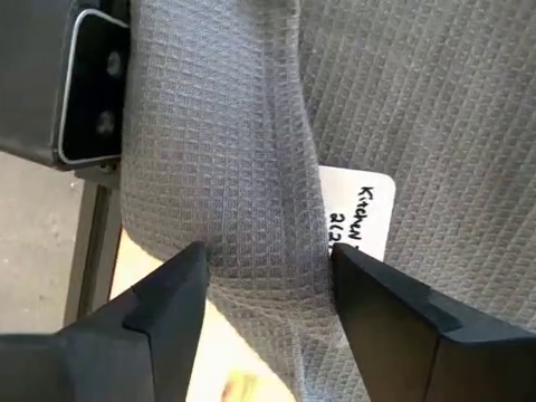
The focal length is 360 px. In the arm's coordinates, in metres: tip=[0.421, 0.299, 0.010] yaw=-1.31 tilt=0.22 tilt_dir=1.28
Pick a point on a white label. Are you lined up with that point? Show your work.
White label: pixel (356, 191)
Spot straight below the gripper: (280, 263)
Offset right in the picture: about 0.023 m
Offset up in the picture: about 0.018 m
Picture right, in the arm's axes = (cos(yaw), sin(yaw)) = (cos(-1.31), sin(-1.31)) = (0.258, -0.966)
Picture up, in the arm's axes = (-sin(yaw), cos(yaw)) = (0.966, 0.258)
Move = offset right * picture right + offset up * picture up = 0.023 * (0.258, -0.966) + 0.018 * (0.966, 0.258) = (0.023, -0.018) m
New position = tip + move = (0.421, 0.299) + (0.023, -0.018) = (0.444, 0.281) m
Length of the move = sqrt(0.023^2 + (-0.018)^2) = 0.029 m
Lined up (within 0.02 m)? 0.029 >= 0.02, so no
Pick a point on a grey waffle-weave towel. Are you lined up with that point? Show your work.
Grey waffle-weave towel: pixel (439, 93)
Spot straight below the gripper: (280, 263)
Offset right in the picture: about 0.050 m
Offset up in the picture: about 0.051 m
Picture right, in the arm's axes = (cos(yaw), sin(yaw)) = (cos(-1.31), sin(-1.31)) = (0.258, -0.966)
Picture up, in the arm's axes = (-sin(yaw), cos(yaw)) = (0.966, 0.258)
Move = offset right * picture right + offset up * picture up = 0.050 * (0.258, -0.966) + 0.051 * (0.966, 0.258) = (0.062, -0.035) m
New position = tip + move = (0.421, 0.299) + (0.062, -0.035) = (0.483, 0.264) m
Length of the move = sqrt(0.062^2 + (-0.035)^2) = 0.071 m
Lined up (within 0.02 m)? 0.071 >= 0.02, so no
